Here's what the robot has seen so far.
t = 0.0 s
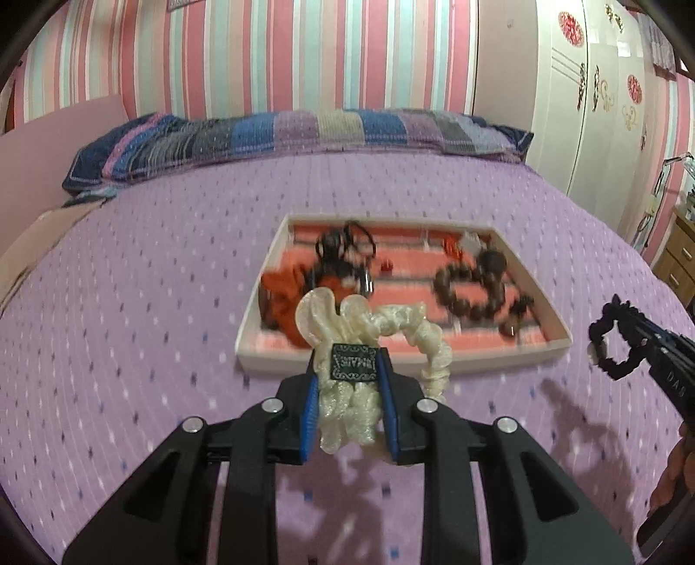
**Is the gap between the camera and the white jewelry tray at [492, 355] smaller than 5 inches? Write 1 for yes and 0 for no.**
0

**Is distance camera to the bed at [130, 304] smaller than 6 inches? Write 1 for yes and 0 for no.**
0

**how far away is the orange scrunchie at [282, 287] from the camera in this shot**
9.6 inches

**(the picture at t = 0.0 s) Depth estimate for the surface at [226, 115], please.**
48.6 inches

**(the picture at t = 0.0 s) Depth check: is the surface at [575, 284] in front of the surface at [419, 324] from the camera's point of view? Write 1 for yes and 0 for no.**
0

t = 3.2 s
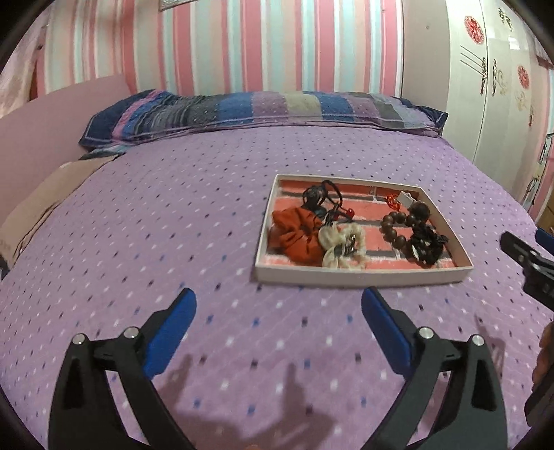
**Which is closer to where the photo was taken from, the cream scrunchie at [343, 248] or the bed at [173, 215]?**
The cream scrunchie

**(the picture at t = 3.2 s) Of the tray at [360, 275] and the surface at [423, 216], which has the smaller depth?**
The tray at [360, 275]

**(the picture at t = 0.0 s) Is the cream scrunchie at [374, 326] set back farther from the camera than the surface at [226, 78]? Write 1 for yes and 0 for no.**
0

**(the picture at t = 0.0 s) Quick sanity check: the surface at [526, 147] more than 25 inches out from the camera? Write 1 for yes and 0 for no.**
1

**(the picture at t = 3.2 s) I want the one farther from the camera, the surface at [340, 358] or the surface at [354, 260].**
The surface at [354, 260]

